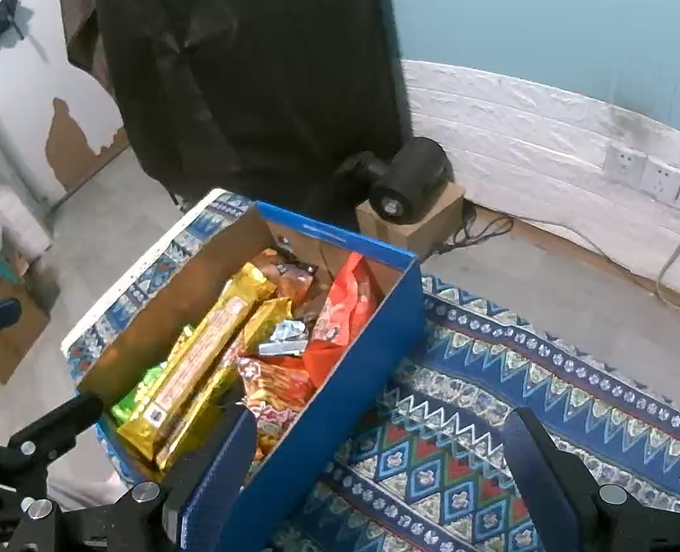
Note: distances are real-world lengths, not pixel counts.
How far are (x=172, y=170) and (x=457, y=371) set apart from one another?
66.1cm

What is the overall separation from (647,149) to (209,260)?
2.478 feet

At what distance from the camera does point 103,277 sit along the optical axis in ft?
4.320

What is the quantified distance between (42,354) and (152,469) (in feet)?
4.069

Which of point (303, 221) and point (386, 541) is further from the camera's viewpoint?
point (303, 221)

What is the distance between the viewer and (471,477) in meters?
0.289

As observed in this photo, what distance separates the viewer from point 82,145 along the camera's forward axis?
1959 millimetres

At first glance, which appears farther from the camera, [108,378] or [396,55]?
[396,55]

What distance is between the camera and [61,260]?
1505 mm

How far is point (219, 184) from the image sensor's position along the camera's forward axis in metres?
0.730

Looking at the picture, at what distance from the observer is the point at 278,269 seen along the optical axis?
1.398 ft

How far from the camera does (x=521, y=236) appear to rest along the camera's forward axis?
93.0 centimetres

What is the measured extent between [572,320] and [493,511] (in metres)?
0.628

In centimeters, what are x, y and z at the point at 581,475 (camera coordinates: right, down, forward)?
(5.3, 4.4, 6.9)

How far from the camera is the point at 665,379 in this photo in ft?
1.992

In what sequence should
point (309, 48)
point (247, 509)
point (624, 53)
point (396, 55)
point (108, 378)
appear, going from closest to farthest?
point (247, 509) < point (108, 378) < point (624, 53) < point (309, 48) < point (396, 55)

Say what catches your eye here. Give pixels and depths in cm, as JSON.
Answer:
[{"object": "patterned tablecloth", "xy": [460, 474], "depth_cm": 29.2}]

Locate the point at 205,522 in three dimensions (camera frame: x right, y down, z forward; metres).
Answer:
(-0.030, 0.052, 0.070)
